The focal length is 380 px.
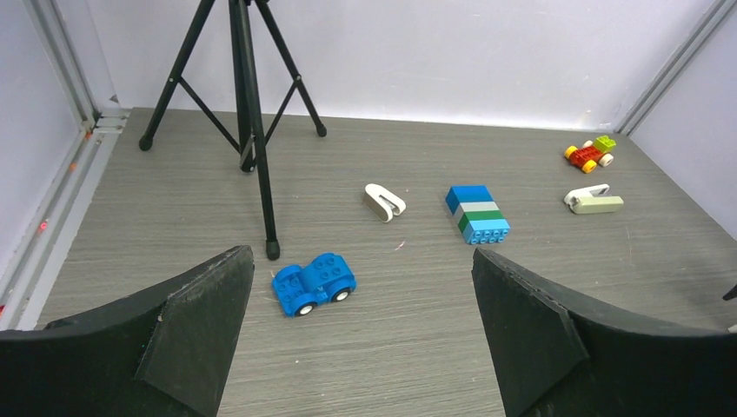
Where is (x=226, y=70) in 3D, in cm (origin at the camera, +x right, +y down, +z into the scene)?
(-25.4, -24.7, 66.8)

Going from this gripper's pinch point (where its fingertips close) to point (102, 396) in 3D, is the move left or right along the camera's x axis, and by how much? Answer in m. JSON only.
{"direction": "left", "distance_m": 0.044}

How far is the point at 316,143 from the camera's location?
68.4 cm

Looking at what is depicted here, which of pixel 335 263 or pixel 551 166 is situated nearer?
pixel 335 263

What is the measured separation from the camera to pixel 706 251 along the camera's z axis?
2.199ft

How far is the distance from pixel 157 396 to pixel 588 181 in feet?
2.77

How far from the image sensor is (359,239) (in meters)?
0.55

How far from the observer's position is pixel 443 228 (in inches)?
23.30

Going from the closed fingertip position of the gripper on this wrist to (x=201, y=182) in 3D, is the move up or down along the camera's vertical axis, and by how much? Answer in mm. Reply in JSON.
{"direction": "up", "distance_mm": 58}

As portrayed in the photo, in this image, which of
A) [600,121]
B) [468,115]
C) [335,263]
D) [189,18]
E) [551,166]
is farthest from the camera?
[600,121]

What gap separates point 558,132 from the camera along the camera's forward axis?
87.5 cm

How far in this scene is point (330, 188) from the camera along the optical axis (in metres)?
0.61

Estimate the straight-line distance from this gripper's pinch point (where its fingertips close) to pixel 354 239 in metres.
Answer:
0.40

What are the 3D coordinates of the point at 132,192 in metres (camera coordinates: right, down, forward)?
(-0.337, -0.024, 0.532)

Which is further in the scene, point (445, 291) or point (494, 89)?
point (494, 89)

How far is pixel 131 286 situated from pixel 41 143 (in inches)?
11.57

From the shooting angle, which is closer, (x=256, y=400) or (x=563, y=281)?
(x=256, y=400)

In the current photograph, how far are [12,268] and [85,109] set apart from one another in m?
0.32

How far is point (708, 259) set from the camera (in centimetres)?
65.6

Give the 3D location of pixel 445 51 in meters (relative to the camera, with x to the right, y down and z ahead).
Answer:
(0.149, -0.304, 0.721)

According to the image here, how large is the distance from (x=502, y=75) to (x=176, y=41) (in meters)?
0.62

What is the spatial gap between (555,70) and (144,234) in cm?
83.1

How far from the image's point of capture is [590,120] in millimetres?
919

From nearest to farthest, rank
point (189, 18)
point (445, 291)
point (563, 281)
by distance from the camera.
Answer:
1. point (445, 291)
2. point (563, 281)
3. point (189, 18)

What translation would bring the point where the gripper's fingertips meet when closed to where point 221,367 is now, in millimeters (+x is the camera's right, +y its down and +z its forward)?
(-43, 31, -33)

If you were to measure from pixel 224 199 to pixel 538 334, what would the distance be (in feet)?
1.73

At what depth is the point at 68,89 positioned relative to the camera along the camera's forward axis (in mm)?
608
